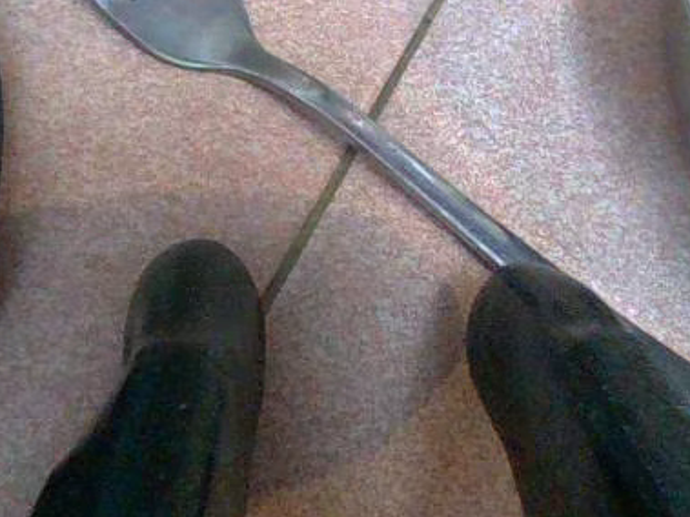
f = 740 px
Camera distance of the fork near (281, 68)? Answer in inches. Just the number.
4.9
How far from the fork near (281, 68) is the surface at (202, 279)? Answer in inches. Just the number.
1.8
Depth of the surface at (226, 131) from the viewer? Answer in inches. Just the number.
4.7
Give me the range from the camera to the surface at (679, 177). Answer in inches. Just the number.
5.4
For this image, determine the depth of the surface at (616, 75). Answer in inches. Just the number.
5.7
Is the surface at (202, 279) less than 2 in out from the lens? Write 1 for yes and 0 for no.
0
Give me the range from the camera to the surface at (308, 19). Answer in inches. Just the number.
5.3
